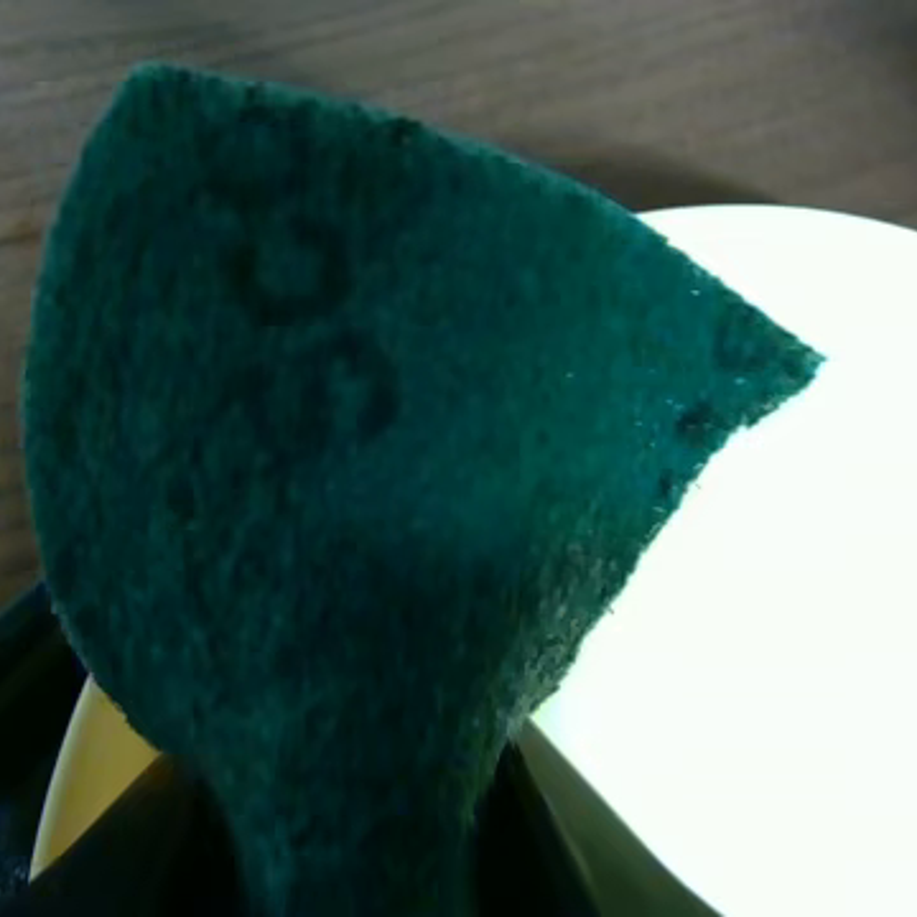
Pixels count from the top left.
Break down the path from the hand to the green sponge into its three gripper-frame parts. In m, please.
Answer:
0.003 m to the right, then 0.050 m up, then 0.013 m back
